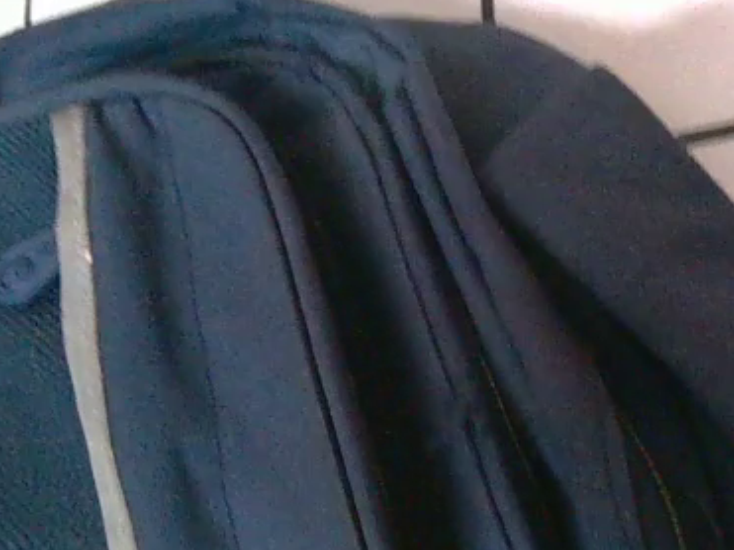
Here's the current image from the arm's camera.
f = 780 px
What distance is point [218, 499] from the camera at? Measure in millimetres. 151 millimetres.
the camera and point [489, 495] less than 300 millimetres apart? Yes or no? Yes.
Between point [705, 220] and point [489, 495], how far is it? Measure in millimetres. 64 millimetres.
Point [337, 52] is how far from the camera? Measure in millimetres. 192 millimetres.
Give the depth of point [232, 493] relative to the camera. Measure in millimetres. 150 millimetres.
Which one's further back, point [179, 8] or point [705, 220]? Point [179, 8].
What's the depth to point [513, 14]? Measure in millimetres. 214 millimetres.
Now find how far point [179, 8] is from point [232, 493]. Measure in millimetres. 139 millimetres.
